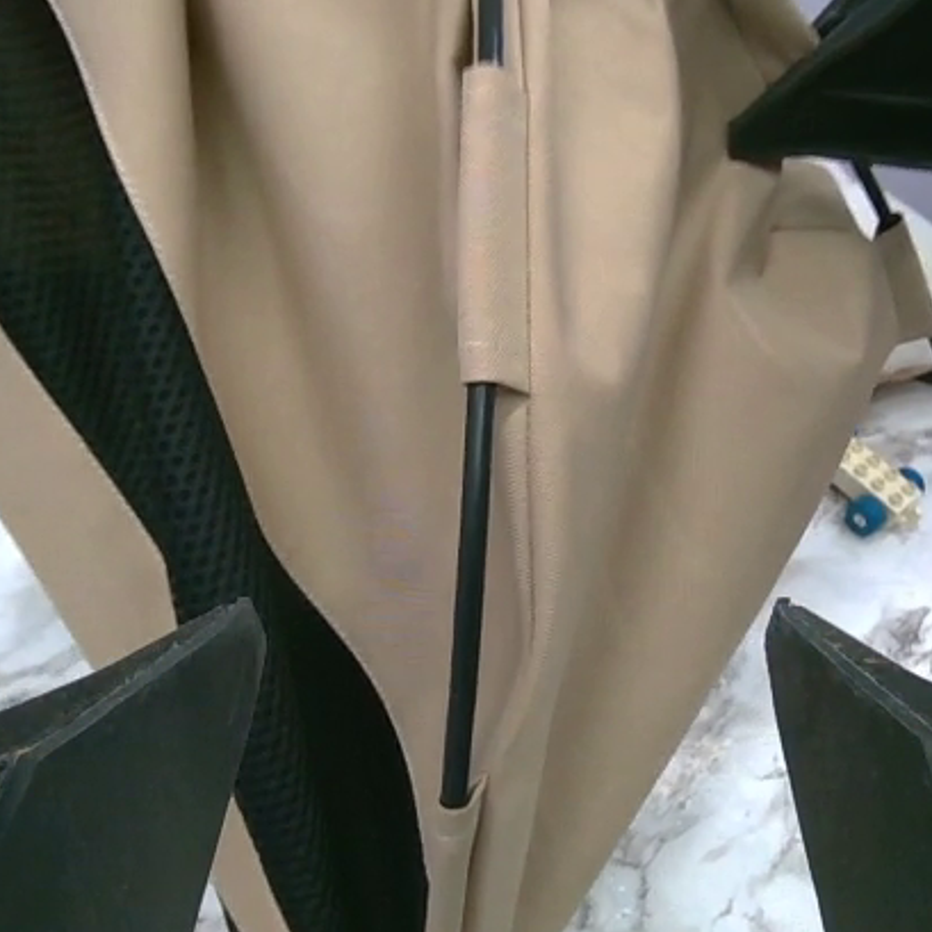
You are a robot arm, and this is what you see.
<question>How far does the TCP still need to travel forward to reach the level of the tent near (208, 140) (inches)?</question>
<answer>approximately 6 in</answer>
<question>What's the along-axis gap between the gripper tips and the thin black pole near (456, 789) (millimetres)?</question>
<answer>approximately 6 mm</answer>
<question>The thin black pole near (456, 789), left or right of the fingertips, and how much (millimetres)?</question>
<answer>left 16 mm</answer>
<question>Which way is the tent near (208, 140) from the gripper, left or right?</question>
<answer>left</answer>
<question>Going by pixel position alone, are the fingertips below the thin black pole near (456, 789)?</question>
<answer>no</answer>
